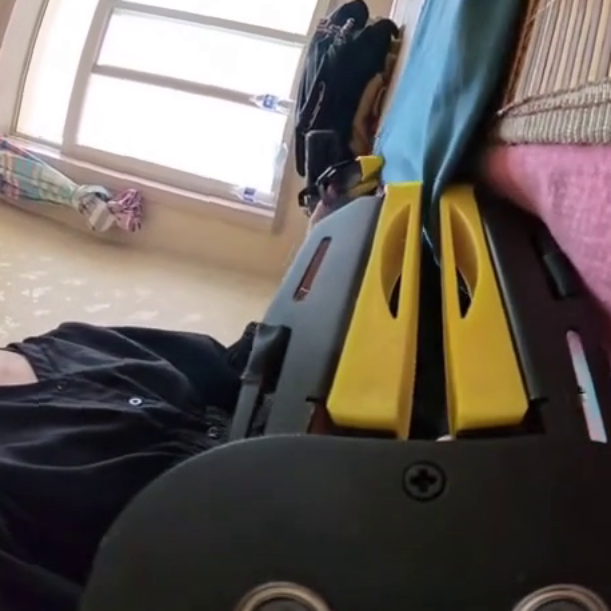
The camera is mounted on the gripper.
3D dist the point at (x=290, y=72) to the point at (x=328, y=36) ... 1.25 m
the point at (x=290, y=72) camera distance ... 1.69 m
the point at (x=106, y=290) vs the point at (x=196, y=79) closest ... The point at (x=106, y=290)
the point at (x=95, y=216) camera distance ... 1.79 m
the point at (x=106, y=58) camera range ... 1.79 m
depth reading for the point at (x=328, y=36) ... 0.62 m
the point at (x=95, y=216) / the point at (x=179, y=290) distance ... 0.63 m
